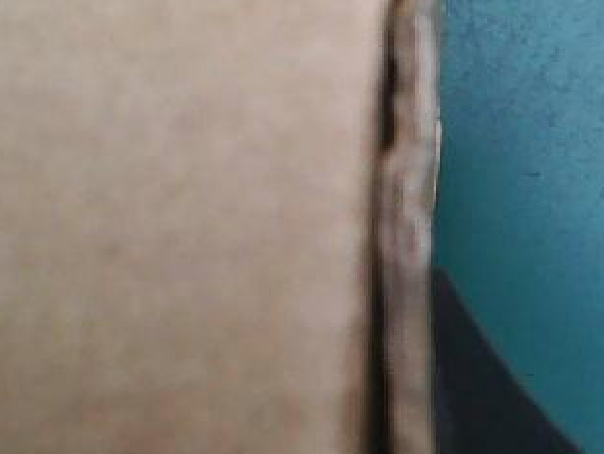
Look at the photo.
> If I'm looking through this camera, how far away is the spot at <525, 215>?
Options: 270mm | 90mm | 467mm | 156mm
270mm
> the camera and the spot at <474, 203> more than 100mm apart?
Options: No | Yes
Yes
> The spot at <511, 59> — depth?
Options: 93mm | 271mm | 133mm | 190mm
271mm
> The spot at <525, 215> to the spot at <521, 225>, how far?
3mm
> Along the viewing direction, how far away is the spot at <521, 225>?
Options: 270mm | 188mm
270mm
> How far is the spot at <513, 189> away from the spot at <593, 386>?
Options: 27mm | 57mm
57mm
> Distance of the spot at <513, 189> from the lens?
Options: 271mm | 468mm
271mm
